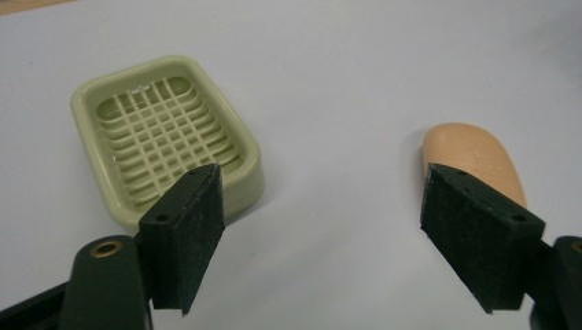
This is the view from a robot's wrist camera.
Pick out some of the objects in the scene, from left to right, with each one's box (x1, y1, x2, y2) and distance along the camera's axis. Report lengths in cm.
green soap dish: [71, 56, 264, 228], 19.9 cm
orange soap bar: [423, 124, 527, 208], 18.6 cm

